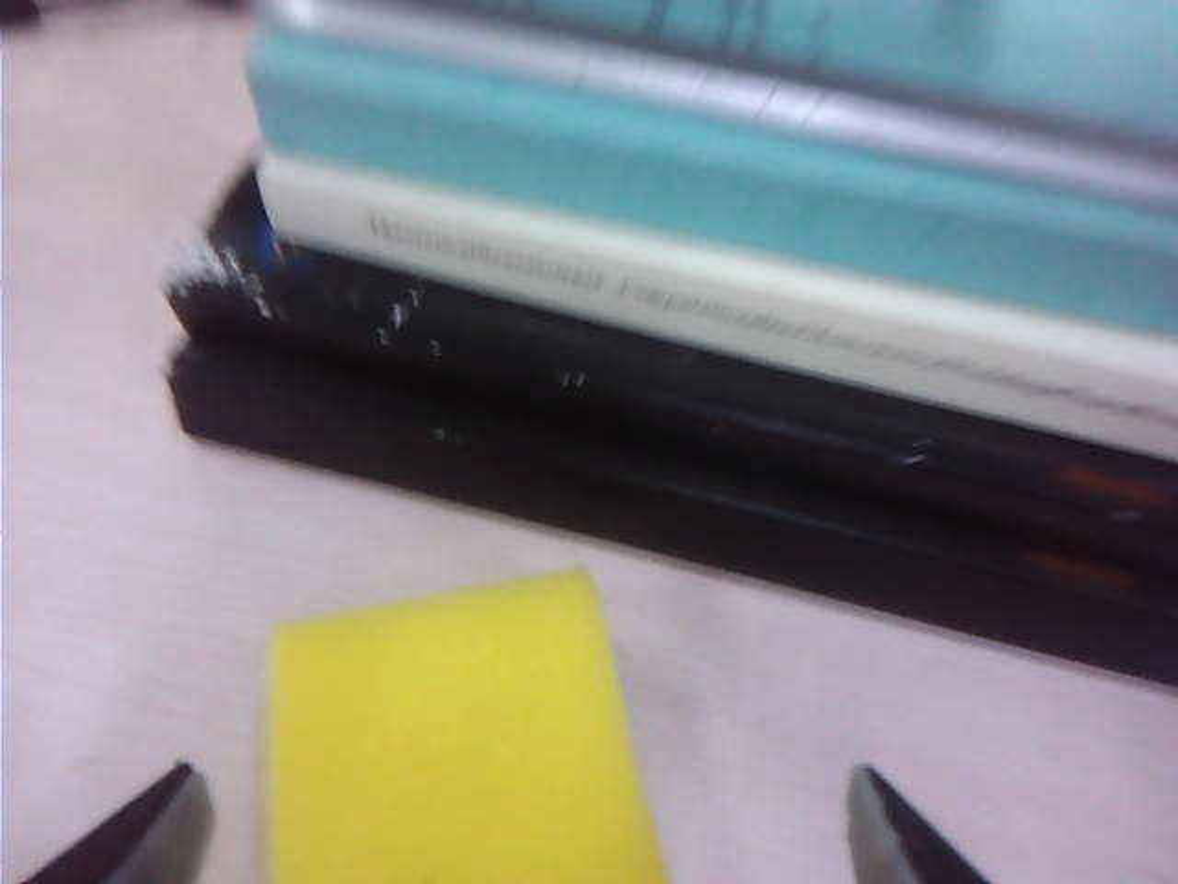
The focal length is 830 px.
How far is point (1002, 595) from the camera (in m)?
0.210
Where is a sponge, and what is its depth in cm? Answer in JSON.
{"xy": [451, 744], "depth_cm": 16.0}
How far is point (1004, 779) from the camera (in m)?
0.199
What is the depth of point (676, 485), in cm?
21.0
